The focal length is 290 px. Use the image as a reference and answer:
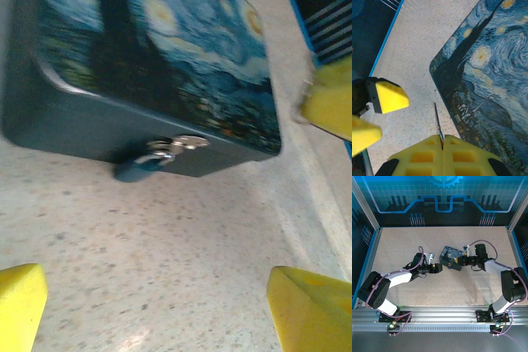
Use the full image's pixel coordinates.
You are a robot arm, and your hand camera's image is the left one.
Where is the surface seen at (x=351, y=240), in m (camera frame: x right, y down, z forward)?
(0.279, 0.103, 0.475)

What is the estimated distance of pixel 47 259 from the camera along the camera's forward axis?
15.1cm

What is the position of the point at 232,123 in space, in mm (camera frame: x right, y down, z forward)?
(33, -31, 172)

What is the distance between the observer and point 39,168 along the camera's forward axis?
0.524 ft

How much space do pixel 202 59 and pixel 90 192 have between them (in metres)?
0.10

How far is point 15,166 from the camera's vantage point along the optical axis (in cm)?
15.1

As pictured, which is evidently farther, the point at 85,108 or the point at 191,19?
the point at 191,19

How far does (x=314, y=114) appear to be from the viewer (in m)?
0.15

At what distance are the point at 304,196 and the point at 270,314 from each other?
0.18m

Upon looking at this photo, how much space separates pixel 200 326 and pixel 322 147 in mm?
390

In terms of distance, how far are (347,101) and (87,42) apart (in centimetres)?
12.2

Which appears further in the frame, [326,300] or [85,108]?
[85,108]

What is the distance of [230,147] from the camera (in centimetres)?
17.5

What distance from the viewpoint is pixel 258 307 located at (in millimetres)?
270

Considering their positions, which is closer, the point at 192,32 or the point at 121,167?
the point at 192,32

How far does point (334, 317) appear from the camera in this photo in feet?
0.21

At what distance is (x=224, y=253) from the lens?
25.5 cm
